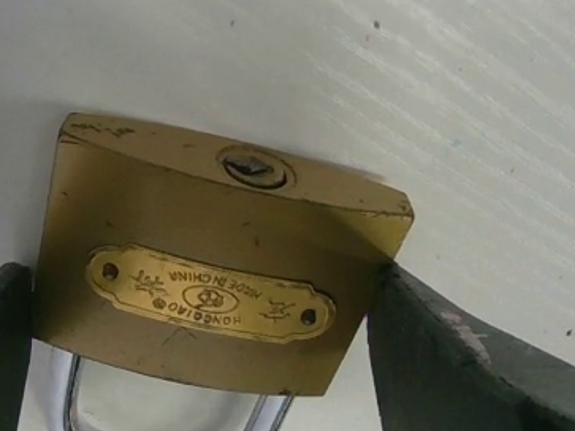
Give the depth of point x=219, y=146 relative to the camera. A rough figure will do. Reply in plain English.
The distance from the camera to point x=219, y=146 is 13 centimeters.
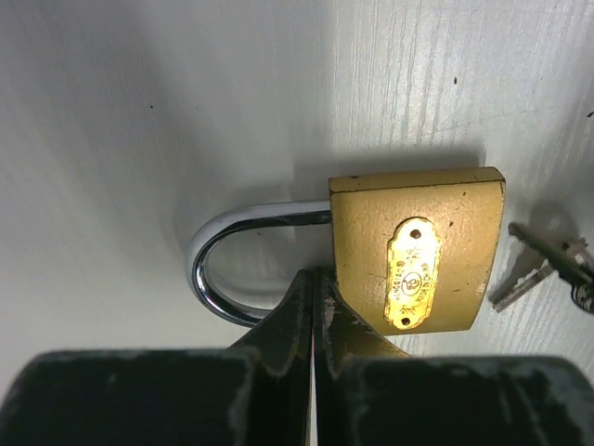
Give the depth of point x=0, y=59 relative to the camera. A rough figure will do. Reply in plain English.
The distance from the camera to point x=0, y=59 is 10 centimeters.
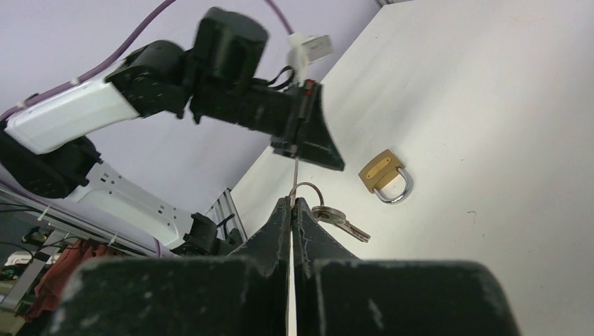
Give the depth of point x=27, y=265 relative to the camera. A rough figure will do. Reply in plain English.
The distance from the camera to point x=27, y=265 is 73 centimeters.
